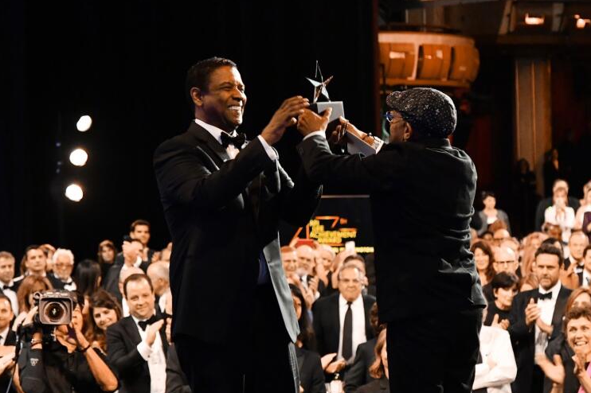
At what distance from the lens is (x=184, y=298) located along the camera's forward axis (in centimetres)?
666

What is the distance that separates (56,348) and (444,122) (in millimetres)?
6493

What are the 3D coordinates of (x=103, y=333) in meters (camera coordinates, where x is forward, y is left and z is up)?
(15.12, 1.28, -0.92)

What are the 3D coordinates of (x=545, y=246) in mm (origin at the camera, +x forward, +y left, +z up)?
(16716, -1846, -368)

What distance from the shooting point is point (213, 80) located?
22.8 ft

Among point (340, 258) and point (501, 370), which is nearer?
point (501, 370)

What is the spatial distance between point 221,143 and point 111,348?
25.2ft

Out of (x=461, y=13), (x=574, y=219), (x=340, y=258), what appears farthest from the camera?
(x=461, y=13)

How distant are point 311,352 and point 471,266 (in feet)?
25.1

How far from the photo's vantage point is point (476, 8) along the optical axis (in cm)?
4267

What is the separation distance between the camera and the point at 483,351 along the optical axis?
1451cm

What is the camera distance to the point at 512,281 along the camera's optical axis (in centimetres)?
1645

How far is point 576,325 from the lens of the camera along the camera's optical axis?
43.2 ft

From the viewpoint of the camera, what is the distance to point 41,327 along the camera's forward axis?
10.2m

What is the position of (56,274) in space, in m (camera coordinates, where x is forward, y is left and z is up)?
(21.97, 2.32, -0.76)

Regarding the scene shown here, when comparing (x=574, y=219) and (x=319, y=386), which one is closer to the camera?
(x=319, y=386)

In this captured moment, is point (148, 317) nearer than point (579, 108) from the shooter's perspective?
Yes

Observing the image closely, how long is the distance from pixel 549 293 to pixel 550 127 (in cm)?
3040

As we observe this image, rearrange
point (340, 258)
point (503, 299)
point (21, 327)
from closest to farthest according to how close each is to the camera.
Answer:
1. point (21, 327)
2. point (503, 299)
3. point (340, 258)

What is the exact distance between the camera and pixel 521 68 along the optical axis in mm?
45412

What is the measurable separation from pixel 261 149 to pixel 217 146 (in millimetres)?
456

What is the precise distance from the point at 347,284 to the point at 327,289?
3.20m

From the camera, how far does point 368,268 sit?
22149 mm
